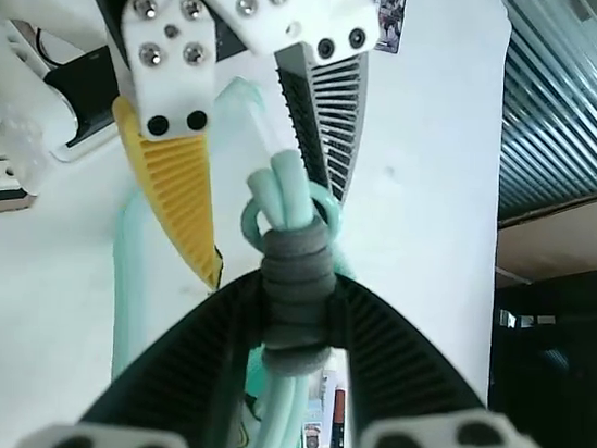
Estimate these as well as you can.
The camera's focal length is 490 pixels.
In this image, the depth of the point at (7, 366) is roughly 28.0 cm.
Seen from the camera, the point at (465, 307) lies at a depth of 66.2 cm.
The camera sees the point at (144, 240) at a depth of 34.6 cm.
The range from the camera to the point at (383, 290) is 53.9 cm.
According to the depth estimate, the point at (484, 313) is 69.7 cm from the camera.
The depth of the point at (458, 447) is 7.4 cm.
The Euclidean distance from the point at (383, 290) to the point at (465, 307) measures 18.7 cm.
